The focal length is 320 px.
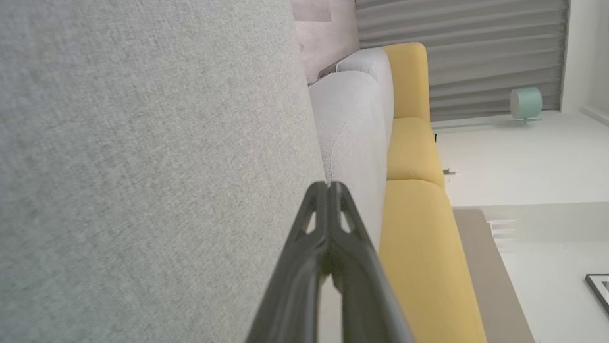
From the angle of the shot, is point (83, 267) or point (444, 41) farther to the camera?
point (444, 41)

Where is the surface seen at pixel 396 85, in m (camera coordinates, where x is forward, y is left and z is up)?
(2.682, -0.787, 0.733)

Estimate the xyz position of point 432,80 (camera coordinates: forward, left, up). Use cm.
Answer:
(339.9, -140.2, 99.6)

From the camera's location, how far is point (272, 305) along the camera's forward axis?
64 millimetres

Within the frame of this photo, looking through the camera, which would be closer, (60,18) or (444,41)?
(60,18)

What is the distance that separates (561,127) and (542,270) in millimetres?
1804

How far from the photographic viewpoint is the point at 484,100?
3338 millimetres

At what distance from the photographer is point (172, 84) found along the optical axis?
0.535ft

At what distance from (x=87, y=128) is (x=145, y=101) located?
0.031m

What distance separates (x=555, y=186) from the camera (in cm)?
189.8

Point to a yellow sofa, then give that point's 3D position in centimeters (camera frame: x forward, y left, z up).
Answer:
(423, 257), at (112.5, -42.6, -30.9)

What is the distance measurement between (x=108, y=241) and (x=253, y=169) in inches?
4.49

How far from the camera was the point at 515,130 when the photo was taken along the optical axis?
9.402 feet

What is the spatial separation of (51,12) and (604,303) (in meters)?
2.098

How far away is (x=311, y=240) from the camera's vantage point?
0.258 feet

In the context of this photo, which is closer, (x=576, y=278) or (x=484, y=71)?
(x=576, y=278)

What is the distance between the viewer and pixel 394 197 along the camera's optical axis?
1547mm

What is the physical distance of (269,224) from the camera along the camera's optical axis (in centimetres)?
24.9
